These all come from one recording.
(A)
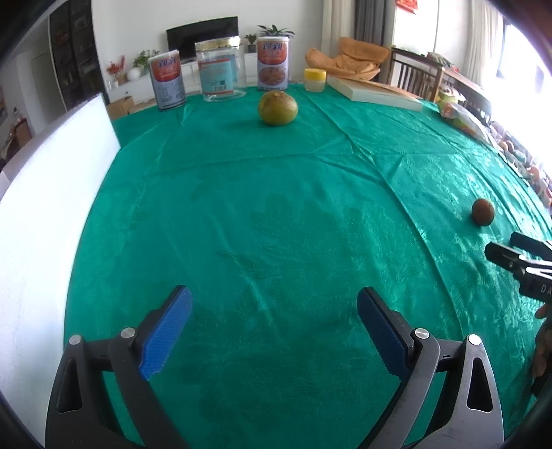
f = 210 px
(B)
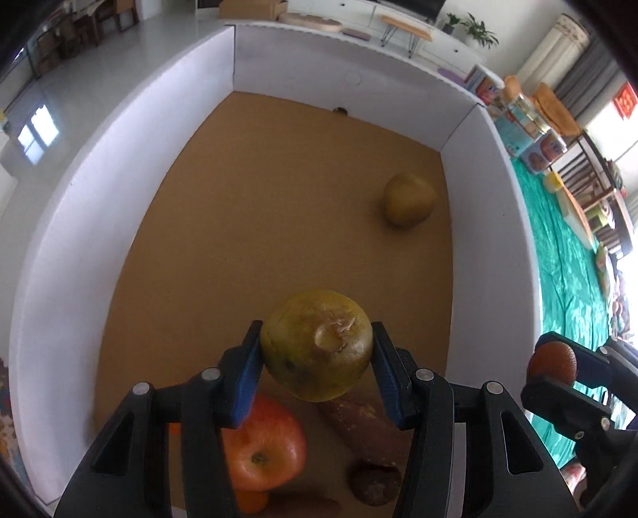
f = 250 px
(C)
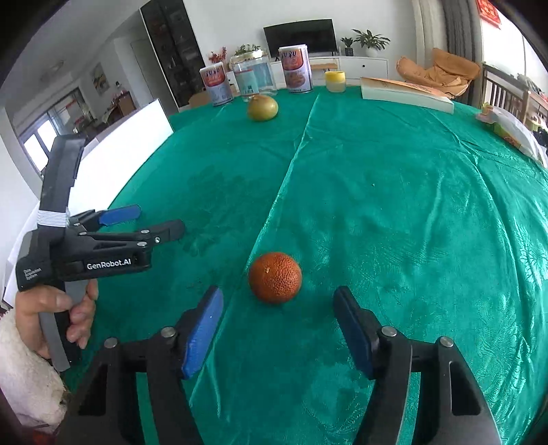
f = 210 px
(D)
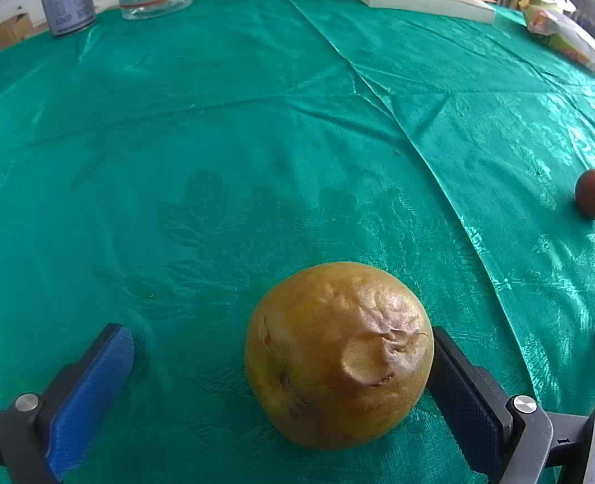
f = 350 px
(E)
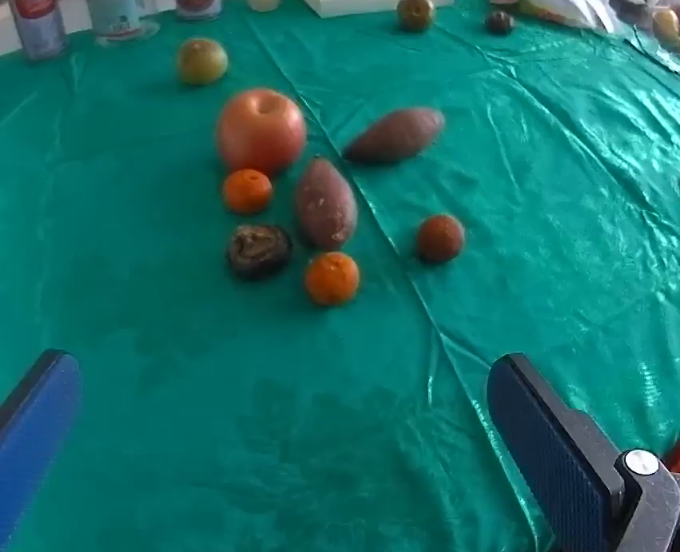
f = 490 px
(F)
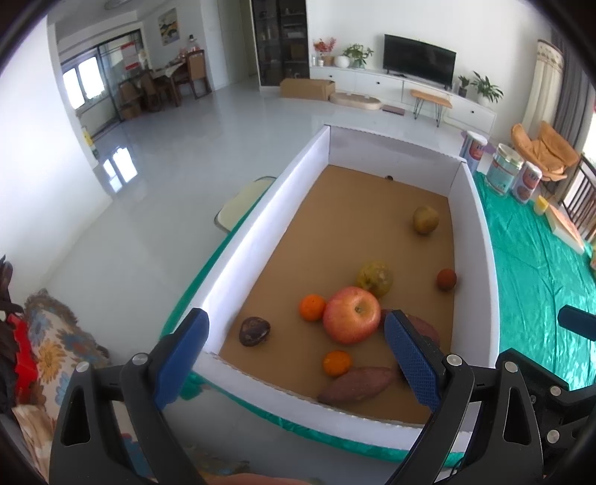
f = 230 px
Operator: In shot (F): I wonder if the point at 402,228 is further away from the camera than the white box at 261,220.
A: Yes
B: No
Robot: A: Yes
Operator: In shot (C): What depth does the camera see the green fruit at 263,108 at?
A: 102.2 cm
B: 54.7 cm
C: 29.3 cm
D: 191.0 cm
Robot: C: 29.3 cm
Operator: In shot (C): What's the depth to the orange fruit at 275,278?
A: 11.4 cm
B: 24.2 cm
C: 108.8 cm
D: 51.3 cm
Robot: A: 11.4 cm
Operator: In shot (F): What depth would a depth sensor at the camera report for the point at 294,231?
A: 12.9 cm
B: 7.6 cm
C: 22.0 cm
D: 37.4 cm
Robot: D: 37.4 cm
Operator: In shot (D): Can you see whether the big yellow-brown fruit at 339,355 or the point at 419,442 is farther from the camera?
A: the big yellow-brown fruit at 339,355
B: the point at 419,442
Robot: B: the point at 419,442
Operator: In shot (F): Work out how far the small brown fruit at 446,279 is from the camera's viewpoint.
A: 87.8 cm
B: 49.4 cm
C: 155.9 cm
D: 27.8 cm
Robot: D: 27.8 cm
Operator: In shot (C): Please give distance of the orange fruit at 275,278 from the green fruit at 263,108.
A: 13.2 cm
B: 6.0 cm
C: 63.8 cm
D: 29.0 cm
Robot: D: 29.0 cm
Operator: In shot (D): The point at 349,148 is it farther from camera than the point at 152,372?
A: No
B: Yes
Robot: B: Yes
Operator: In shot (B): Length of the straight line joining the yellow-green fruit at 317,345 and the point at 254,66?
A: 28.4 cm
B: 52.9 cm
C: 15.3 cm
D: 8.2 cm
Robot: A: 28.4 cm
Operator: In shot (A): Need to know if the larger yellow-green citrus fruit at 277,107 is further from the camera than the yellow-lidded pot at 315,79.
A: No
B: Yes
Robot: A: No
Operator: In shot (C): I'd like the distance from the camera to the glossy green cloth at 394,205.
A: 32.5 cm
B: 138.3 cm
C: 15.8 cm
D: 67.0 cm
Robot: C: 15.8 cm
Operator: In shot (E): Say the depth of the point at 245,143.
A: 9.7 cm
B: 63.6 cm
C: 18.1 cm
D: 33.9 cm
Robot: D: 33.9 cm
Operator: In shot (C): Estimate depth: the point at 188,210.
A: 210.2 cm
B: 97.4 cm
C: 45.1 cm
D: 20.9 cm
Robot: D: 20.9 cm
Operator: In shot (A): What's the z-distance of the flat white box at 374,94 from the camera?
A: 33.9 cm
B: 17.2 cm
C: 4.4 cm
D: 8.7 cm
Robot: A: 33.9 cm
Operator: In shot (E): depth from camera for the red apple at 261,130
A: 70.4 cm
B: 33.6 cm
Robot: B: 33.6 cm
